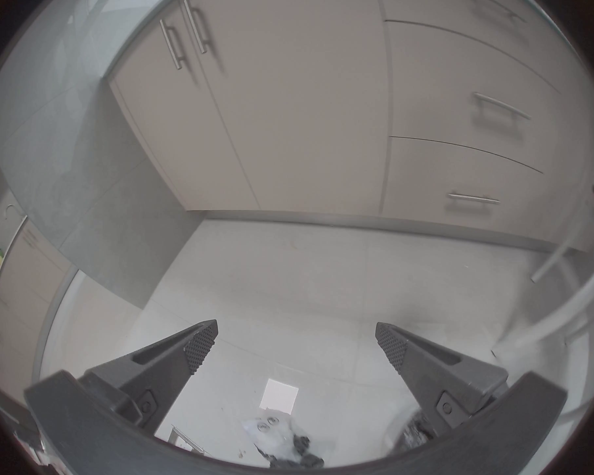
Does point <217, 271> or point <216, 232> sit farther from the camera?
Answer:
point <216, 232>
What's the range from the camera to point <169, 191>?
Answer:
60.5 cm
More than 120 cm between the camera and point <312, 257>? (Y/N)
Answer:
N
From the camera, how far is point <256, 354>?
Answer:
36.7 cm
need distance point <312, 257> to point <169, 191>
Answer:
65.1 cm
What is the depth value of point <326, 365>?
Answer:
32.6 cm
